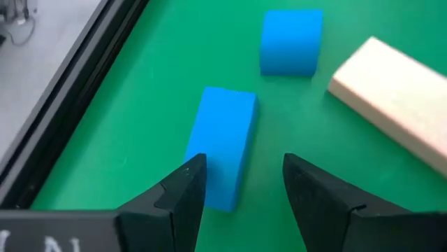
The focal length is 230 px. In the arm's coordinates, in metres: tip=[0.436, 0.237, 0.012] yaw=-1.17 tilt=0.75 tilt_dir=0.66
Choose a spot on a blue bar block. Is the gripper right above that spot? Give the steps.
Blue bar block: at (223, 144)
Where the gripper would land: (246, 167)
Gap right in the picture ≈ -0.010 m
Gap up in the picture ≈ 0.011 m
Picture right, in the arm's axes = (cos(yaw), sin(yaw)) = (cos(-1.17), sin(-1.17)) = (0.390, -0.921)
Picture up, in the arm's axes = (-sin(yaw), cos(yaw)) = (0.921, 0.390)
Move = gap right × picture right + gap up × picture up = -0.010 × (0.390, -0.921) + 0.011 × (0.921, 0.390) = (0.006, 0.014) m
Target = tip + move = (0.436, 0.237) + (0.006, 0.014) = (0.442, 0.251) m
Length of the move = √(0.006² + 0.014²) = 0.015 m
Lined up (within 0.02 m)? 0.015 < 0.02, so yes
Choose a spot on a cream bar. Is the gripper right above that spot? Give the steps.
Cream bar: at (395, 94)
Where the gripper would land: (246, 167)
Gap right in the picture ≈ 0.068 m
Gap up in the picture ≈ 0.027 m
Picture right, in the arm's axes = (cos(yaw), sin(yaw)) = (cos(-1.17), sin(-1.17)) = (0.390, -0.921)
Picture up, in the arm's axes = (-sin(yaw), cos(yaw)) = (0.921, 0.390)
Move = gap right × picture right + gap up × picture up = 0.068 × (0.390, -0.921) + 0.027 × (0.921, 0.390) = (0.051, -0.052) m
Target = tip + move = (0.436, 0.237) + (0.051, -0.052) = (0.487, 0.185) m
Length of the move = √(0.051² + (-0.052)²) = 0.073 m
Lined up (within 0.02 m)? 0.073 ≥ 0.02, so no
